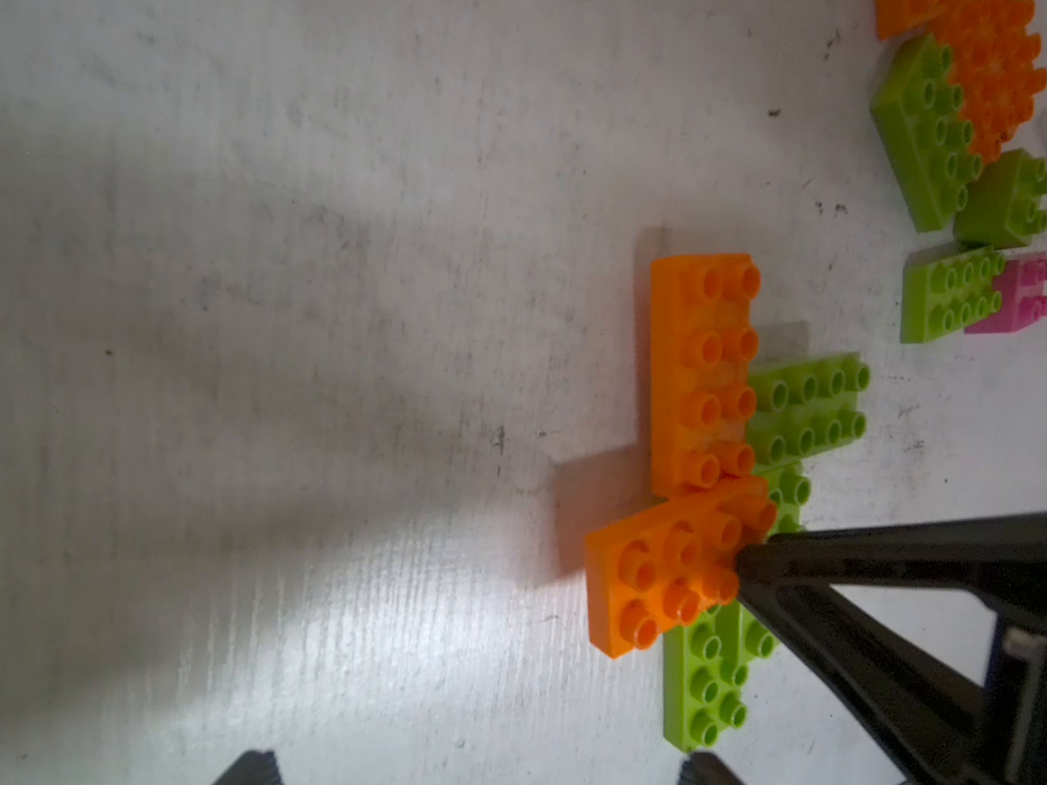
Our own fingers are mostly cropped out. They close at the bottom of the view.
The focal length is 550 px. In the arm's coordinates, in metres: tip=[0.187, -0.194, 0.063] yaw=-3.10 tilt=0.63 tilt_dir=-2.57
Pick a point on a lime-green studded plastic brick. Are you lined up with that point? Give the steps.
Lime-green studded plastic brick: pixel (924, 133)
Spot straight below the gripper: (371, 655)
Offset right in the image ≈ 0.215 m
Offset up in the image ≈ 0.148 m
Image right, in the arm's axes = (cos(yaw), sin(yaw)) = (cos(-3.10), sin(-3.10)) = (-0.999, -0.042)
Image up, in the arm's axes = (-sin(yaw), cos(yaw)) = (0.042, -0.999)
Move = offset right × image right + offset up × image up = 0.215 × (-0.999, -0.042) + 0.148 × (0.042, -0.999) = (-0.209, -0.157) m
New position = tip + move = (0.187, -0.194) + (-0.209, -0.157) = (-0.022, -0.351) m
Distance to move = √((-0.209)² + (-0.157)²) = 0.261 m
Lined up (within 0.02 m)? 0.261 ≥ 0.02, so no
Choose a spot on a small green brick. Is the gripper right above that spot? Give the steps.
Small green brick: pixel (951, 296)
Spot straight below the gripper: (371, 655)
Offset right in the image ≈ 0.263 m
Offset up in the image ≈ 0.096 m
Image right, in the arm's axes = (cos(yaw), sin(yaw)) = (cos(-3.10), sin(-3.10)) = (-0.999, -0.042)
Image up, in the arm's axes = (-sin(yaw), cos(yaw)) = (0.042, -0.999)
Move = offset right × image right + offset up × image up = 0.263 × (-0.999, -0.042) + 0.096 × (0.042, -0.999) = (-0.259, -0.107) m
New position = tip + move = (0.187, -0.194) + (-0.259, -0.107) = (-0.072, -0.301) m
Distance to move = √((-0.259)² + (-0.107)²) = 0.280 m
Lined up (within 0.02 m)? 0.280 ≥ 0.02, so no
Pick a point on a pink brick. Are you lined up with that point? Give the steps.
Pink brick: pixel (1022, 282)
Spot straight below the gripper: (371, 655)
Offset right in the image ≈ 0.307 m
Offset up in the image ≈ 0.103 m
Image right, in the arm's axes = (cos(yaw), sin(yaw)) = (cos(-3.10), sin(-3.10)) = (-0.999, -0.042)
Image up, in the arm's axes = (-sin(yaw), cos(yaw)) = (0.042, -0.999)
Move = offset right × image right + offset up × image up = 0.307 × (-0.999, -0.042) + 0.103 × (0.042, -0.999) = (-0.302, -0.116) m
New position = tip + move = (0.187, -0.194) + (-0.302, -0.116) = (-0.115, -0.310) m
Distance to move = √((-0.302)² + (-0.116)²) = 0.324 m
Lined up (within 0.02 m)? 0.324 ≥ 0.02, so no
